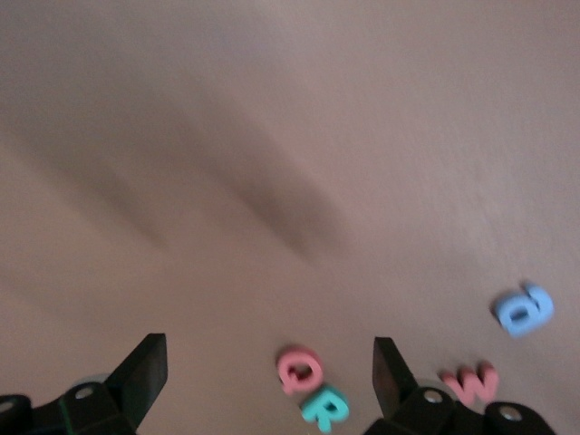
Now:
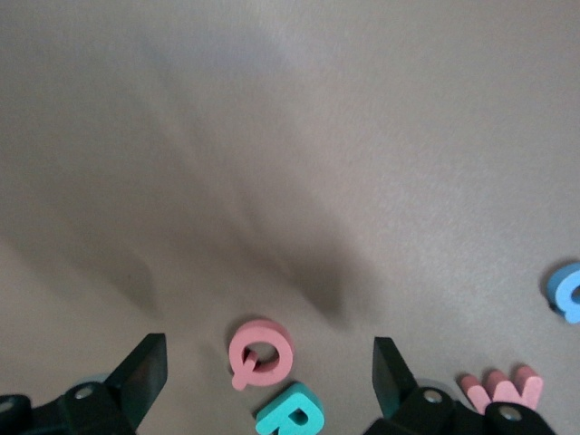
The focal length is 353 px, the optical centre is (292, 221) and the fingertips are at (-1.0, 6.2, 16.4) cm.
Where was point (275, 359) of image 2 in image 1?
[310, 373]
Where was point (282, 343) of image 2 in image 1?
[313, 363]
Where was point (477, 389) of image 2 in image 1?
[454, 382]
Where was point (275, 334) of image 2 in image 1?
[308, 357]
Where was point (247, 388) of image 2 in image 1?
[294, 392]
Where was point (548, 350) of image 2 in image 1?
[500, 354]
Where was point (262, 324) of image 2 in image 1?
[298, 350]
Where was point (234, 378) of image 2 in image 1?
[284, 386]
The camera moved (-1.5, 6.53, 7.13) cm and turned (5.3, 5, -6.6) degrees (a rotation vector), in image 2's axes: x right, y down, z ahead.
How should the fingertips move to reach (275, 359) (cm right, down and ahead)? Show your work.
Match in image 1: (310, 373)
Lens distortion: small
Corrected for the turn = (310, 373) rotated by (-5.3, -5, 6.6) degrees = (259, 413)
Disparity in y = 413 - 359 = 54 px
Pixels from centre = 413 - 221 = 192 px
Depth = (focal length * move down - pixels from centre * move ahead) / disparity = (353 * 6.53 - 192 * 7.13) / 54 = (2305.09 - 1368.96) / 54 = 936.13 / 54 = 17.3 cm
Right of the camera = (x - centre x) * depth / focal length = (275 - 292) * 17.3 / 353 = -0.8 cm
Down from the camera = (y - centre y) * depth / focal length = (359 - 221) * 17.3 / 353 = 6.8 cm
From the fingertips = (right, down, depth) - fingertips = (-0.8, 6.8, 17.3) - (-1.0, 6.2, 16.4) = (0.2, 0.6, 0.9) cm
Between the fingers? maybe
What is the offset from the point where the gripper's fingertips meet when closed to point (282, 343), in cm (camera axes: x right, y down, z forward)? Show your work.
Match in image 1: (313, 363)
Lens distortion: small
Corrected for the turn = (313, 363) rotated by (-5.3, -5, 6.6) degrees = (263, 402)
Disparity in y = 402 - 343 = 59 px
Pixels from centre = 402 - 221 = 181 px
Depth = (focal length * move down - pixels from centre * move ahead) / disparity = (353 * 6.53 - 181 * 7.13) / 59 = (2305.09 - 1290.53) / 59 = 1014.56 / 59 = 17.2 cm
Right of the camera = (x - centre x) * depth / focal length = (282 - 292) * 17.2 / 353 = -0.5 cm
Down from the camera = (y - centre y) * depth / focal length = (343 - 221) * 17.2 / 353 = 5.9 cm
From the fingertips = (right, down, depth) - fingertips = (-0.5, 5.9, 17.2) - (-1.0, 6.2, 16.4) = (0.5, -0.3, 0.8) cm
Between the fingers? maybe
